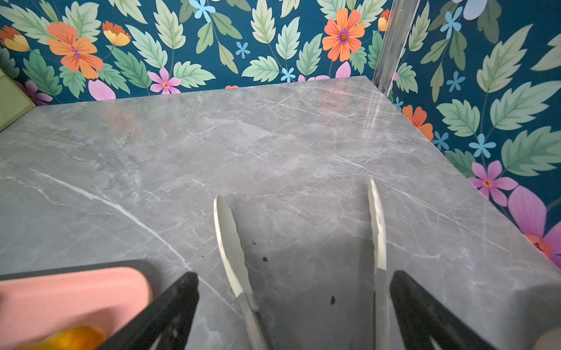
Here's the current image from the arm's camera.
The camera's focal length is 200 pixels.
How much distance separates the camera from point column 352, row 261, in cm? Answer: 17.9
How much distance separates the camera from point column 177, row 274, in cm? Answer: 17.2
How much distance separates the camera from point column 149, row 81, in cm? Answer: 39.7
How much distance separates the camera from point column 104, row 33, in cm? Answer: 34.0
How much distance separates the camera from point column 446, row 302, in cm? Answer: 15.8
